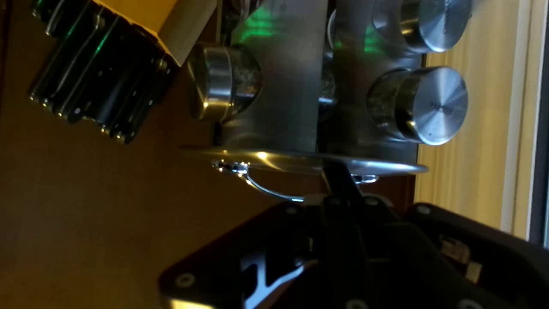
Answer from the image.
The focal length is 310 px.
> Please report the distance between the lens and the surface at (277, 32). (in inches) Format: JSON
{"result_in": 6.2}
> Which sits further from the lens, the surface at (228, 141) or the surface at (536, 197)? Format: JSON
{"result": "surface at (536, 197)"}
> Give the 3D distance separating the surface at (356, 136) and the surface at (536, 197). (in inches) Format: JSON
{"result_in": 9.9}
